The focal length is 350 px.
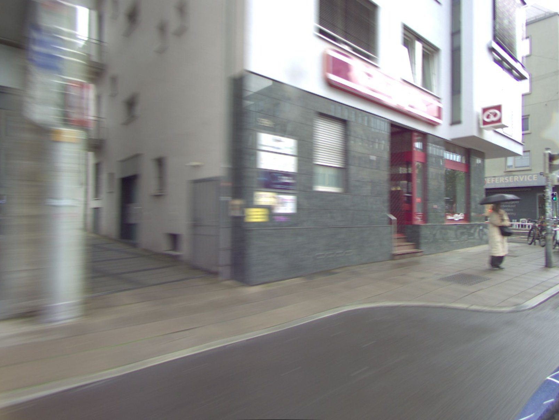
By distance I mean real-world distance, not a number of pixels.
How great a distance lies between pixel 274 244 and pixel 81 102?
4.01 meters

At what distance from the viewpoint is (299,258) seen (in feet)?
24.0

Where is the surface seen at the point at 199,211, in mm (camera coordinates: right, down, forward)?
(-1863, 31, 8061)

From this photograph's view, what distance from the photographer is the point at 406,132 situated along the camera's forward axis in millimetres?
11675

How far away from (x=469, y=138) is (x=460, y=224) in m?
3.10

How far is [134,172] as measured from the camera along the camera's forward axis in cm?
1173

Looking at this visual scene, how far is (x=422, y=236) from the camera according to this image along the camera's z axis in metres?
10.8

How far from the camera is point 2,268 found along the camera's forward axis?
435 cm

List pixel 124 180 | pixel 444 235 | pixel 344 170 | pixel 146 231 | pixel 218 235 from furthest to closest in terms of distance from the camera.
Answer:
1. pixel 124 180
2. pixel 444 235
3. pixel 146 231
4. pixel 344 170
5. pixel 218 235

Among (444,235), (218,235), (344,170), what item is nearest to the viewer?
(218,235)

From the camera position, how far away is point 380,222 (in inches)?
372

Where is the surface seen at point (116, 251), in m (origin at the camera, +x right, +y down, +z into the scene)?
(-4.94, 1.20, 10.54)

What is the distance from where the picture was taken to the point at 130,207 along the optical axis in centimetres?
1293

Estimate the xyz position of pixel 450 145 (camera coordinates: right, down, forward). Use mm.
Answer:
(6801, -2479, 13777)

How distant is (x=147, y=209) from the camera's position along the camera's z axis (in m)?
10.7

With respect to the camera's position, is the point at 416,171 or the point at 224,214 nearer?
the point at 224,214

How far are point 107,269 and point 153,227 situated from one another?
2.68 metres

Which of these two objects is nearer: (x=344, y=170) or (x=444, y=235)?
(x=344, y=170)

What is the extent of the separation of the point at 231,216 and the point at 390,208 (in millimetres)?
5021

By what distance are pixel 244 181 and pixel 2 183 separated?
3.68 m

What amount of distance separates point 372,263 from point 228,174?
14.1ft

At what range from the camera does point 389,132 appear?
11.7 meters

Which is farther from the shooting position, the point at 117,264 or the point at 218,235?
the point at 117,264
